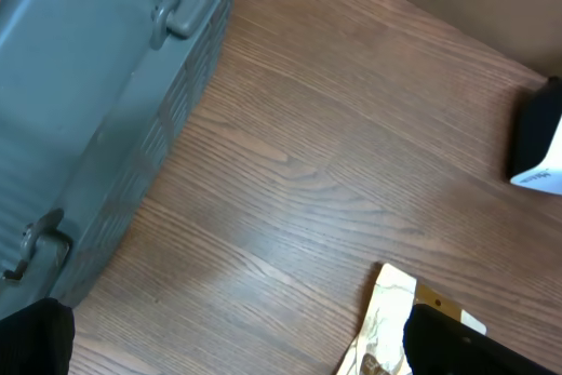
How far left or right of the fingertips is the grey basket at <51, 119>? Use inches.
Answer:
left by 8.3 inches
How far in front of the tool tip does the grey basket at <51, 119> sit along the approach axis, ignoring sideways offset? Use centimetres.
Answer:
~32.4 centimetres
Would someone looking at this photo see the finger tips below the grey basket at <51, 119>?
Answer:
yes
